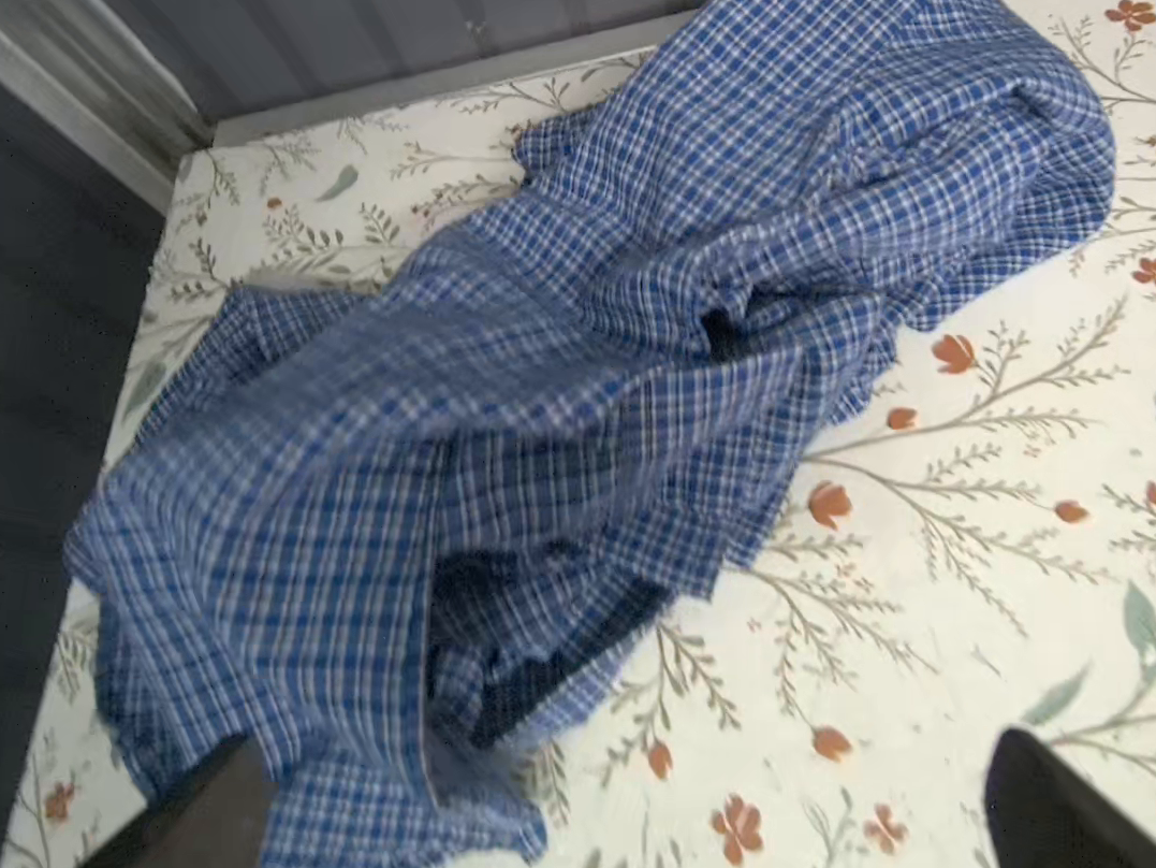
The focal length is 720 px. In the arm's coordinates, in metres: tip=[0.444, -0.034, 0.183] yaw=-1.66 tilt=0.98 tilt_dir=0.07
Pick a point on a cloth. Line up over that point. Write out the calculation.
Cloth: at (425, 483)
Going straight down, the gripper lands at: (730, 777)
Gap right in the picture ~ -0.067 m
Gap up in the picture ~ 0.066 m
Picture right, in the arm's axes = (cos(yaw), sin(yaw)) = (cos(-1.66), sin(-1.66)) = (-0.089, -0.996)
Picture up, in the arm's axes = (-sin(yaw), cos(yaw)) = (0.996, -0.089)
Move = gap right * picture right + gap up * picture up = -0.067 * (-0.089, -0.996) + 0.066 * (0.996, -0.089) = (0.072, 0.061) m
New position = tip + move = (0.444, -0.034) + (0.072, 0.061) = (0.516, 0.027) m
Distance to move = sqrt(0.072**2 + 0.061**2) = 0.094 m
Lined up to begin with (within 0.02 m)? 0.094 >= 0.02, so no
